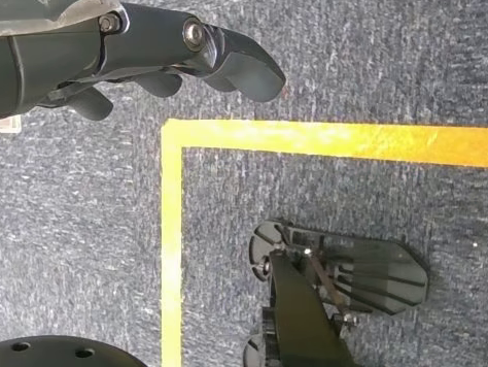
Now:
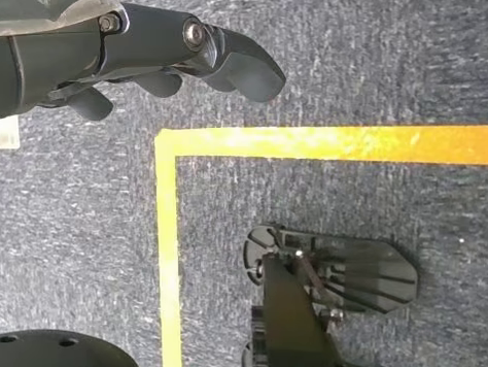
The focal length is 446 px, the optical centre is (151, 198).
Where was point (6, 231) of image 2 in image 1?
[5, 216]
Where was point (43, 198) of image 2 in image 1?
[44, 184]
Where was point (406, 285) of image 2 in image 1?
[415, 287]
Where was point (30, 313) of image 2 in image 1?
[28, 300]
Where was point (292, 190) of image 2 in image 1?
[302, 186]
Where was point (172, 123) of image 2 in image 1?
[180, 112]
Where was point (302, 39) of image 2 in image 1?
[318, 31]
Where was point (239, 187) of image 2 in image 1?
[247, 181]
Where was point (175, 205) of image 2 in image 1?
[180, 197]
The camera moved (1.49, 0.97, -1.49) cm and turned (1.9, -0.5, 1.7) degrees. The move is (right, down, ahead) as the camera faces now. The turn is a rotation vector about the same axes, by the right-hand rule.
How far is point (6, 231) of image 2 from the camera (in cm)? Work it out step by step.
In image 1: (5, 216)
Lens distortion: small
With the camera's turn undone = (5, 216) rotated by (-1.9, 0.5, -1.7) degrees = (10, 235)
Disparity in x = 10 − 6 = 4 px, too small to triangulate
Estimated depth ≈ 110.2 cm
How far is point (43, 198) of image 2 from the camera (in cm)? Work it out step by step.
In image 1: (44, 184)
Lens distortion: small
With the camera's turn undone = (44, 184) rotated by (-1.9, 0.5, -1.7) degrees = (48, 202)
Disparity in x = 48 − 43 = 5 px, too small to triangulate
Estimated depth ≈ 99.8 cm
